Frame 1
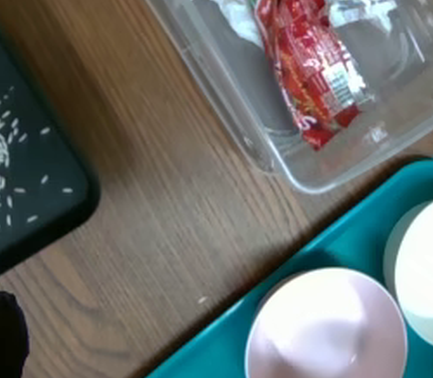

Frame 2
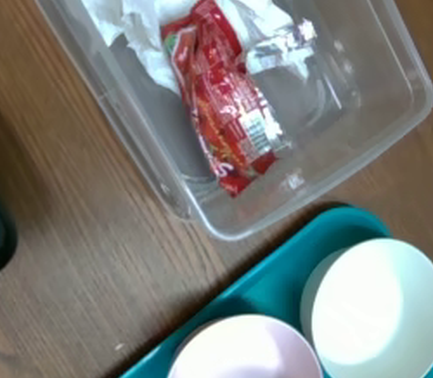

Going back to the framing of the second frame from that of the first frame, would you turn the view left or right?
Right
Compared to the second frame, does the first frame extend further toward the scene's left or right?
Left
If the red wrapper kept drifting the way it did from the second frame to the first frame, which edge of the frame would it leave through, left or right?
Right
